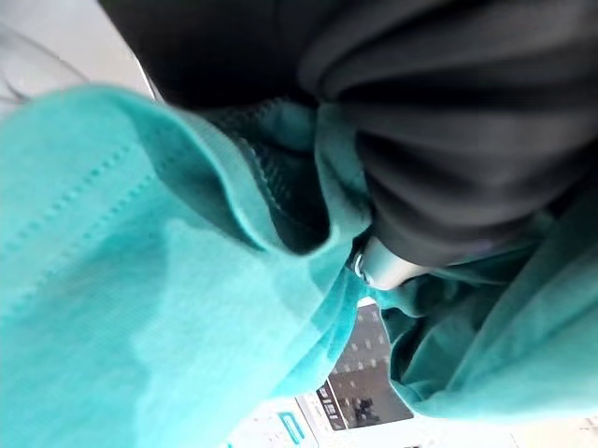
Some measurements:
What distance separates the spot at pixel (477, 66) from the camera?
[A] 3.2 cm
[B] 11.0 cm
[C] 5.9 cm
[C] 5.9 cm
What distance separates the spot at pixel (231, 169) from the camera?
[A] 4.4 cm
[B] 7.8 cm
[B] 7.8 cm
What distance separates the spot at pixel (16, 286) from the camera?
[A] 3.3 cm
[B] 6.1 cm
[B] 6.1 cm
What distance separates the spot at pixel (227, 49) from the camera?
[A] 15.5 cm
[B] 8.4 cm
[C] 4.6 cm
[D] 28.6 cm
[B] 8.4 cm
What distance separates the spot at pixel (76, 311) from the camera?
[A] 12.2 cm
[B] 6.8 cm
[B] 6.8 cm
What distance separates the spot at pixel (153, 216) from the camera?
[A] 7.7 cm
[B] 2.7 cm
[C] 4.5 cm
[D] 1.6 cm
[A] 7.7 cm
